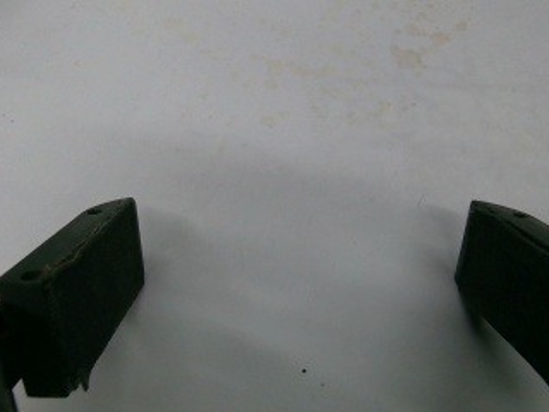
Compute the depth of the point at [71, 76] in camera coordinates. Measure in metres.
Around 0.129 metres

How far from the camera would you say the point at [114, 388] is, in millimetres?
Around 79 millimetres

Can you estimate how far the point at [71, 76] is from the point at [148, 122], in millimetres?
Around 37 millimetres

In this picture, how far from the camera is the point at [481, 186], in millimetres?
Around 113 millimetres

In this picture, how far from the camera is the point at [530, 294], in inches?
Around 2.6 inches

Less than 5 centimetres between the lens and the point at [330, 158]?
No

